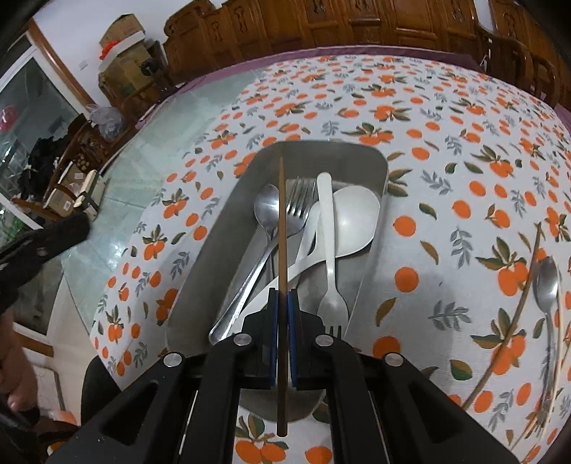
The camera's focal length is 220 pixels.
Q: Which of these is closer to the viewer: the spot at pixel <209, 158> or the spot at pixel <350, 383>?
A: spot at pixel <350, 383>
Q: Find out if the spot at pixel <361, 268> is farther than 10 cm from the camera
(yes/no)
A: yes
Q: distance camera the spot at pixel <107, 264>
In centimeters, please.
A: 31.3
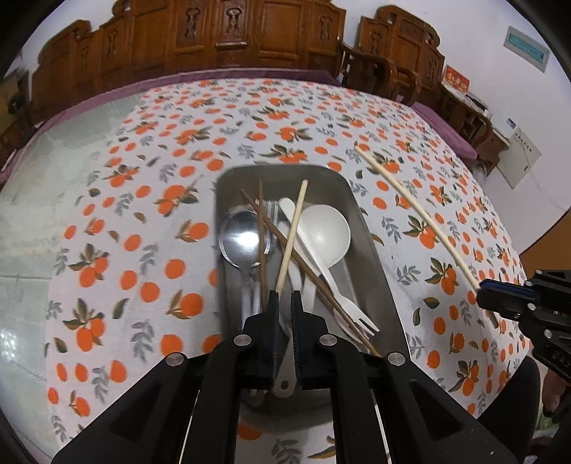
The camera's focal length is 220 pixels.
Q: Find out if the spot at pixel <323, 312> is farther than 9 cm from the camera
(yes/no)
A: yes
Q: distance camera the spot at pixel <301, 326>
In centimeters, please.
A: 8.9
